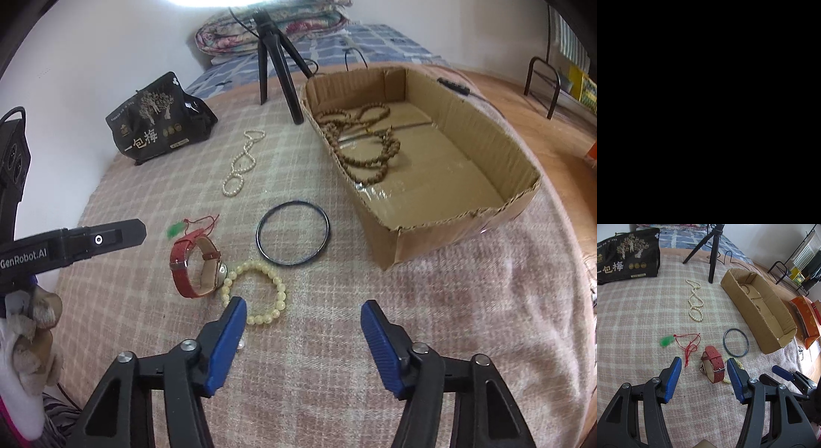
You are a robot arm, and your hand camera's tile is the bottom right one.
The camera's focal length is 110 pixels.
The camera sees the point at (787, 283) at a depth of 69in.
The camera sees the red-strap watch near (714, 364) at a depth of 6in.
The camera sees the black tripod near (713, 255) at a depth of 10in.
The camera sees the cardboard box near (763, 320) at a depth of 8in.
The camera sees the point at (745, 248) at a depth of 48in.
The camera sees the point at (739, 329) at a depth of 10in.
